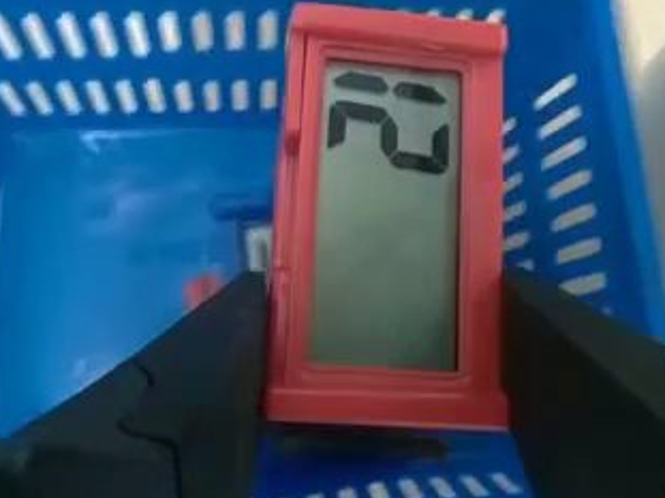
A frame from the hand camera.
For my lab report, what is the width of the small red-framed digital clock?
3.4 centimetres.

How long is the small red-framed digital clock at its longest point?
6.2 centimetres.

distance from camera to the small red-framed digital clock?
10.5 centimetres.

